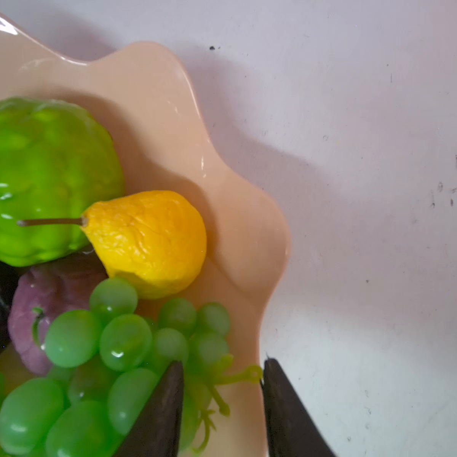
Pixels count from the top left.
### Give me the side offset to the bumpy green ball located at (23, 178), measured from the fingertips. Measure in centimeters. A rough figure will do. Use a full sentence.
Relative to the jaws, the side-to-side position of the bumpy green ball located at (23, 178) is 7 cm to the left.

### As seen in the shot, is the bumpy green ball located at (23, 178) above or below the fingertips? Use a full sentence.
In the shot, the bumpy green ball located at (23, 178) is above the fingertips.

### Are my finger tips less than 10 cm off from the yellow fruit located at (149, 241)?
Yes.

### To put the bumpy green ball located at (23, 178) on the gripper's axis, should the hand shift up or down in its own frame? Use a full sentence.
In the end effector's frame, pointing straight at the bumpy green ball located at (23, 178) requires the gripper to move up.

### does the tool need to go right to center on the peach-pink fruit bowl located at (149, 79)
No.

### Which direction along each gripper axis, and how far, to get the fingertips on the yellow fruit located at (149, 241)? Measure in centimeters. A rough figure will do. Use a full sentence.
Using the gripper's own axes, the move from the fingertips to the yellow fruit located at (149, 241) is 3 cm to the left, 3 cm up and 3 cm forward.

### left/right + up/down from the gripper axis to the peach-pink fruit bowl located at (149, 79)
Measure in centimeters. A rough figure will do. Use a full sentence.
In the tool frame, pointing the fingers straight at the peach-pink fruit bowl located at (149, 79) calls for a shift of 3 cm to the left and 9 cm up.

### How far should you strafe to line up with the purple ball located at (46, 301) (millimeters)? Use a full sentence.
I need to move sideways to line up with the purple ball located at (46, 301), and the move is 78 mm to the left.

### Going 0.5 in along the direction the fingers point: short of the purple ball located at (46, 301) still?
Yes.

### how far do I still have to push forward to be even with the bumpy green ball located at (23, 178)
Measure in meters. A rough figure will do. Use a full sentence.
Only counting the approach direction, the bumpy green ball located at (23, 178) is forward of the fingertip plane by 0.03 m.

